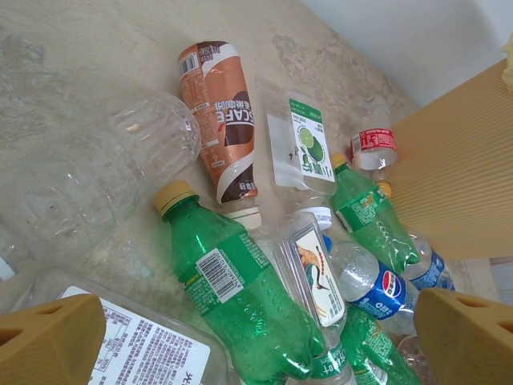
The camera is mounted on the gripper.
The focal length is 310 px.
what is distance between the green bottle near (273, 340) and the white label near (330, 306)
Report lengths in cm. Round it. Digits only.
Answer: 7
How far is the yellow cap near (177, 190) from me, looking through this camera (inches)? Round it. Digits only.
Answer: 9
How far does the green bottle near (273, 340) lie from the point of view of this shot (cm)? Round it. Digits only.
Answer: 19
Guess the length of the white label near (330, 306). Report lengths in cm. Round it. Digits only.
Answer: 7
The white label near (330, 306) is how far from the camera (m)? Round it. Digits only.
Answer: 0.25
